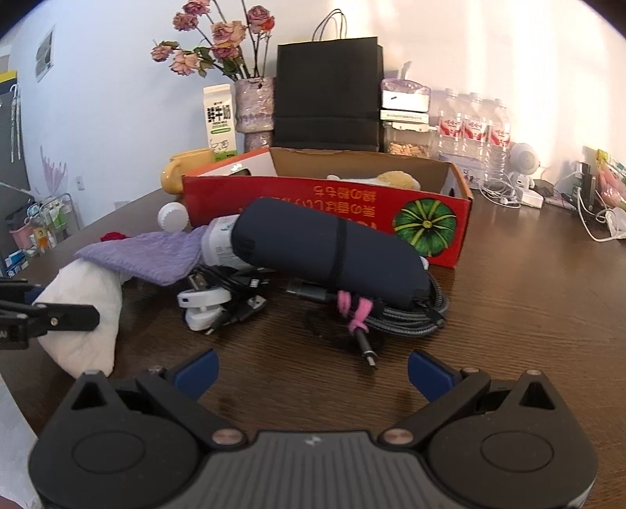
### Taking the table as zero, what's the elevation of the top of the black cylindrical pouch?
Roughly 7.2 cm

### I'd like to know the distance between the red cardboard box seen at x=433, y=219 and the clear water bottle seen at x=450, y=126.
Roughly 48.8 cm

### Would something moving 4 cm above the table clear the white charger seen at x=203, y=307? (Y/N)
Y

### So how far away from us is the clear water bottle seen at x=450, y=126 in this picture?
Roughly 55.6 cm

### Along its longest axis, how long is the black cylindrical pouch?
Roughly 13.6 cm

